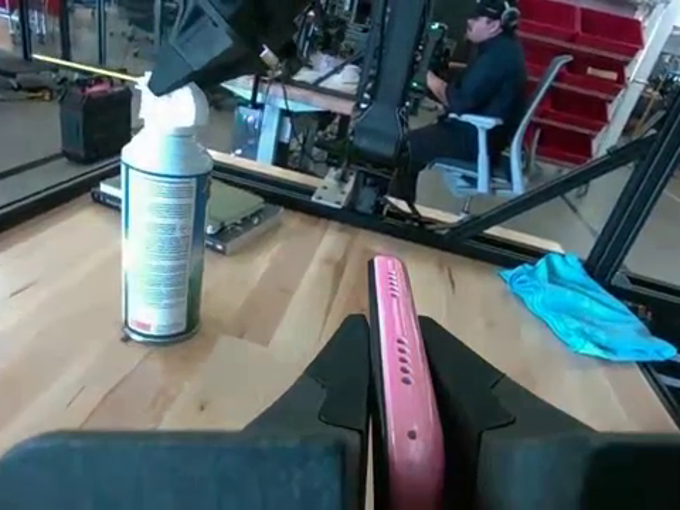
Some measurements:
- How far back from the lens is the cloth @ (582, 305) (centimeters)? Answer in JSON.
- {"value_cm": 59.8}
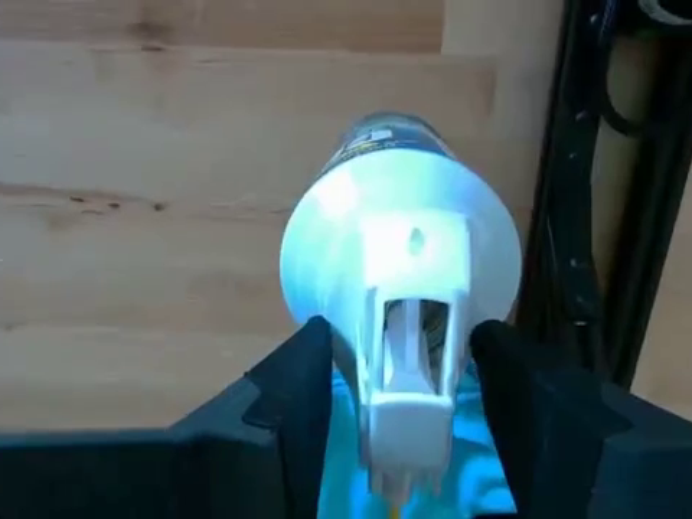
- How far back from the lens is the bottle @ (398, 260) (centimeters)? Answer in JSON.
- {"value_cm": 8.4}
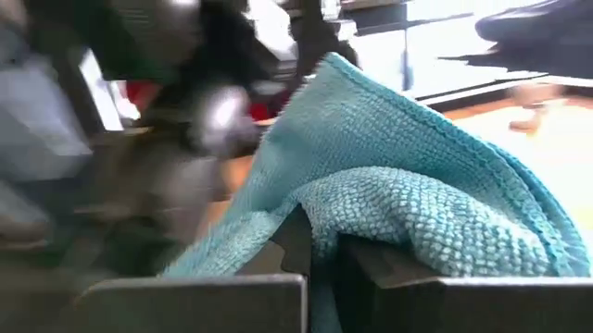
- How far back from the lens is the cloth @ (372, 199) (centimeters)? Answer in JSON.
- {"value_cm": 7.4}
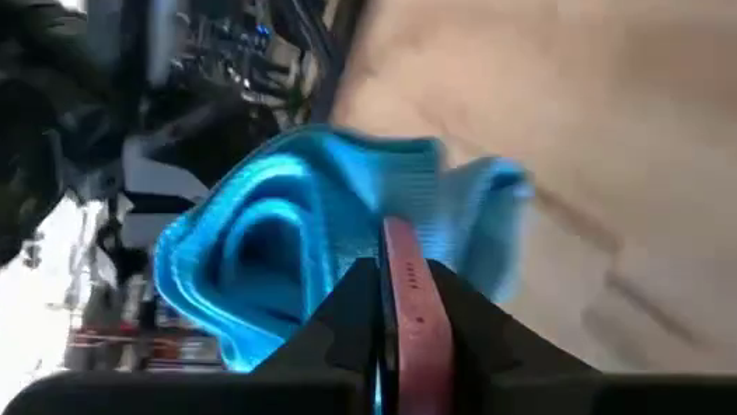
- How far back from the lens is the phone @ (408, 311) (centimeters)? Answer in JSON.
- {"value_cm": 7.4}
